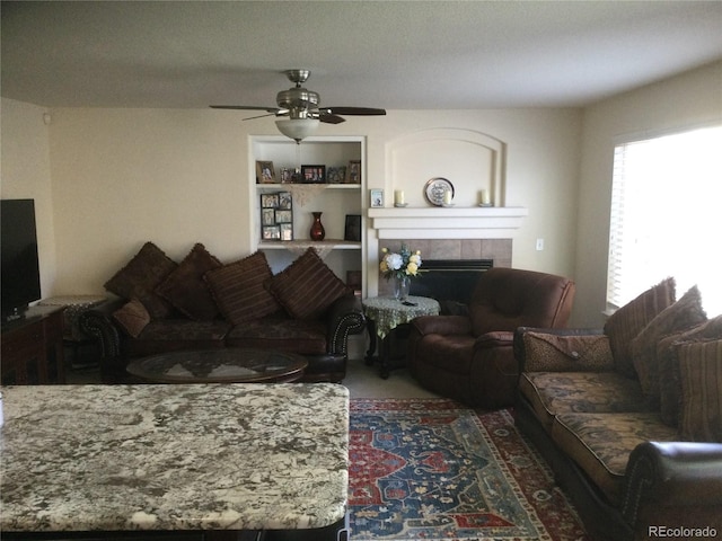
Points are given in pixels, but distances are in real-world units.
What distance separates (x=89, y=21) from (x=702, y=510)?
323 cm

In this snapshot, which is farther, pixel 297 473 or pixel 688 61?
pixel 688 61

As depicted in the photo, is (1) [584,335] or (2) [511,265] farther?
(2) [511,265]

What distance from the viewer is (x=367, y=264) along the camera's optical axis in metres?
5.49

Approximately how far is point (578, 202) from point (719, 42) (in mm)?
2626

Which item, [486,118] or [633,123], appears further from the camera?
[486,118]

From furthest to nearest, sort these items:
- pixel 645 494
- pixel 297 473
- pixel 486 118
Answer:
pixel 486 118, pixel 645 494, pixel 297 473

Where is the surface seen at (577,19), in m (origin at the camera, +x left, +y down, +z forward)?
(-0.94, -1.09, 2.49)

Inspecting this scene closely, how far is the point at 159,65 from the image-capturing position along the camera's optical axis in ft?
11.2

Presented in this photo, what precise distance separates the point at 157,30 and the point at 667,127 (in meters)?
3.29

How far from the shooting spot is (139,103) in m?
4.91

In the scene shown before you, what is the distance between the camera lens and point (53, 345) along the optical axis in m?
4.37

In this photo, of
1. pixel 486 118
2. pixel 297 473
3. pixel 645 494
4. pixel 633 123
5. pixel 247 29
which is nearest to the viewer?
pixel 297 473

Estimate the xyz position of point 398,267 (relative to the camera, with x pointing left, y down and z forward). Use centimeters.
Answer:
(-34, -3, 513)

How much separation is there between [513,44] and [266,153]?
331 centimetres

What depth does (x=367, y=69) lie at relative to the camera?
3479 millimetres

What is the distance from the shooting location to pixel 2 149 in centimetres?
454

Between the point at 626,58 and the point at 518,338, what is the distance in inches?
70.4

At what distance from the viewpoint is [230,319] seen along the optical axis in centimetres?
500

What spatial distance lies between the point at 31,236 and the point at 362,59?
293 cm

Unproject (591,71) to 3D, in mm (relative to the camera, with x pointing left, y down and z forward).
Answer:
(-1450, -1252, 3602)

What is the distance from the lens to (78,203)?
5.36 metres

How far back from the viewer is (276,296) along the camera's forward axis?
5.19m
